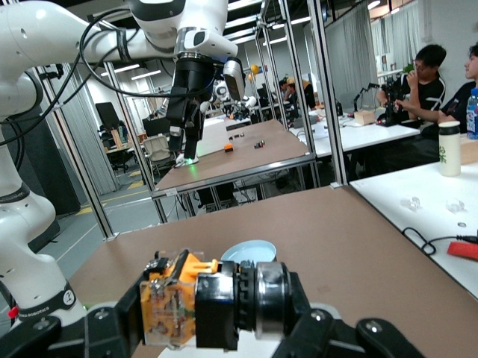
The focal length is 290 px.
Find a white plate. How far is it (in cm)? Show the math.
Pixel: (255, 250)
Opposite edges: (225, 251), (275, 251)
Span in the image = 275 - 225 = 50 px
Physical span ≈ 16.9 cm
Depth = focal length * physical span / span in the image = 290 * 16.9 / 50 = 98.0 cm
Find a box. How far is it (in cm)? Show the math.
Pixel: (364, 117)
Opposite edges: (355, 117), (374, 117)
Span in the image = 374 - 355 = 19 px
Physical span ≈ 16.4 cm
Depth = focal length * physical span / span in the image = 290 * 16.4 / 19 = 250.3 cm
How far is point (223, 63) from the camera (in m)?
0.501
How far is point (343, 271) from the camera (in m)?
0.779
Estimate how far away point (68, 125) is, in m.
1.254
